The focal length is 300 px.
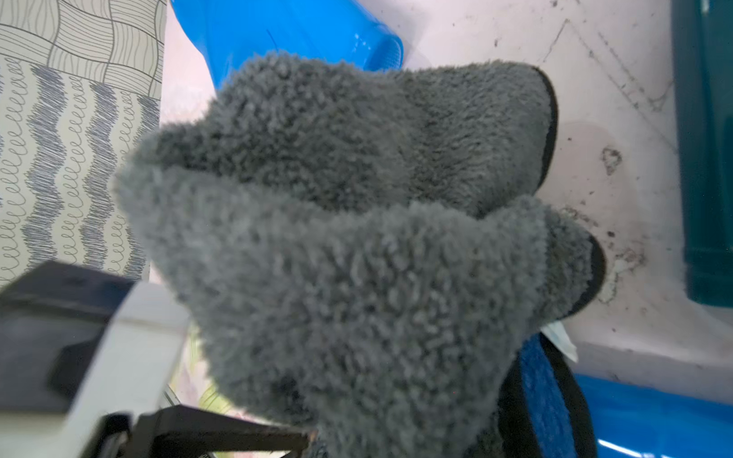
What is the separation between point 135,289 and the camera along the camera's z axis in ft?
0.33

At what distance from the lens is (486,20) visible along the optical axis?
0.534 feet

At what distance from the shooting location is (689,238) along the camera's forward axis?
10.3 cm

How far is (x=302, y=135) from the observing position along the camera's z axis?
6.0 cm

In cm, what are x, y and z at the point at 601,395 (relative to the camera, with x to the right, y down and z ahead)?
(10.2, 6.8, 12.5)

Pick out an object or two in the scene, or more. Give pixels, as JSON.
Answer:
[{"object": "cloth", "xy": [357, 239]}]

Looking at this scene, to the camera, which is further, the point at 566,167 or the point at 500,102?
the point at 566,167

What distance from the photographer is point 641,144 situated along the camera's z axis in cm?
12.1

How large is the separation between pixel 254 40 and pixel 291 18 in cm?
5.0

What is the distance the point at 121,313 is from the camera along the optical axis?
0.09m

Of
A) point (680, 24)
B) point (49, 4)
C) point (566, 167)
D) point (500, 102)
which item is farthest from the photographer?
point (49, 4)

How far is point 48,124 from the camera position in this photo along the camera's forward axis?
0.45 metres

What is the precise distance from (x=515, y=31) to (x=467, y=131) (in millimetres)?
120

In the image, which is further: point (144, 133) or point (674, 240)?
point (144, 133)

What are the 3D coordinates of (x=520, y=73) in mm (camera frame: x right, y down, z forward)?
(42, -39, 78)

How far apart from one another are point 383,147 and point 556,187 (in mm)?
115

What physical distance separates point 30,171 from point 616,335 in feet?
2.19

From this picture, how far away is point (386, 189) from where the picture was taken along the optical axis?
0.224 feet
